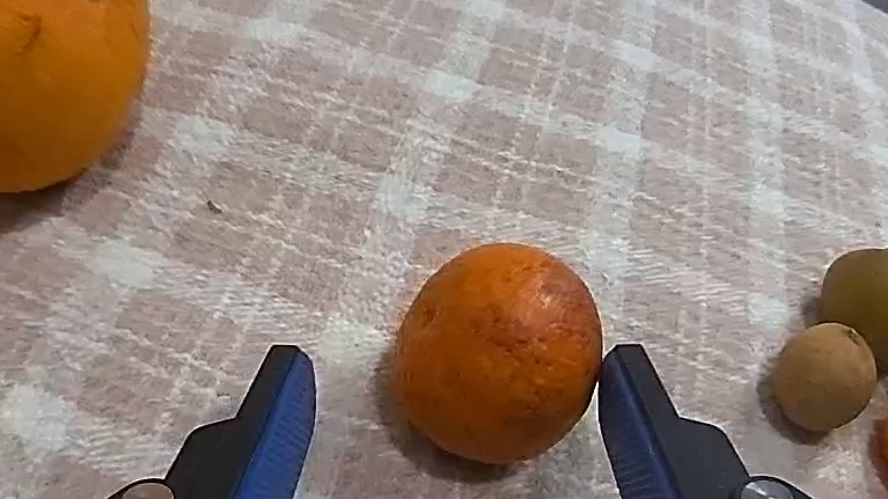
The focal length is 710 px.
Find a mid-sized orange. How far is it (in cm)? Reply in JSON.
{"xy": [499, 351], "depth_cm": 10.8}
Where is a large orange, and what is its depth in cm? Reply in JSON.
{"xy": [4, 19], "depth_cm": 10.4}
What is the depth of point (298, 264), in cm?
14.4
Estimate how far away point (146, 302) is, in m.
0.13
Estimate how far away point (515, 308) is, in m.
0.11
